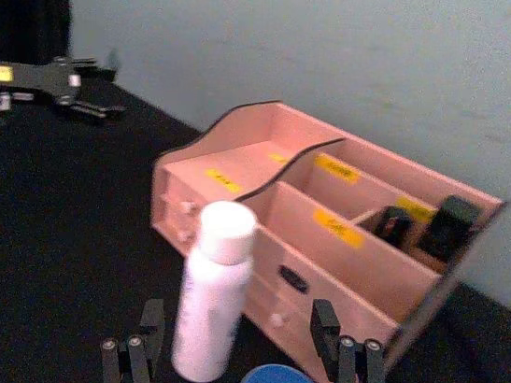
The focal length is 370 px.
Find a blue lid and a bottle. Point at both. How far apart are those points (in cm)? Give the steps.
Blue lid: at (275, 377), depth ~ 23.7 cm
Bottle: at (215, 292), depth ~ 22.7 cm
Difference across the image ~ 7.0 cm
Depth difference = 23.7 - 22.7 = 1.0 cm
Straight-line distance = sqrt(difference across the image**2 + depth difference**2) = sqrt(7.0**2 + 1.0**2) = 7.1 cm
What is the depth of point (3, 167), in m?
0.497
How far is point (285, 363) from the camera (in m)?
0.309
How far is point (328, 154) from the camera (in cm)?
40.3
